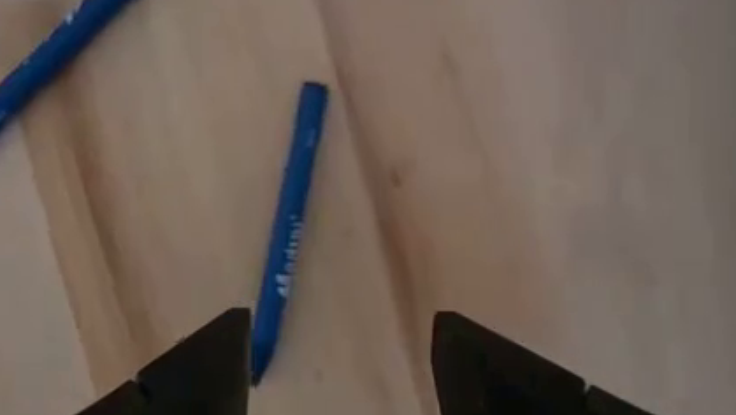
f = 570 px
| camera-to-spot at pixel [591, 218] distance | 0.178 metres |
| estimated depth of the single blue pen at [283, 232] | 0.161 metres |
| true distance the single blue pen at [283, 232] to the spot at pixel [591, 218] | 0.091 metres |
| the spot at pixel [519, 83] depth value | 0.175 metres |
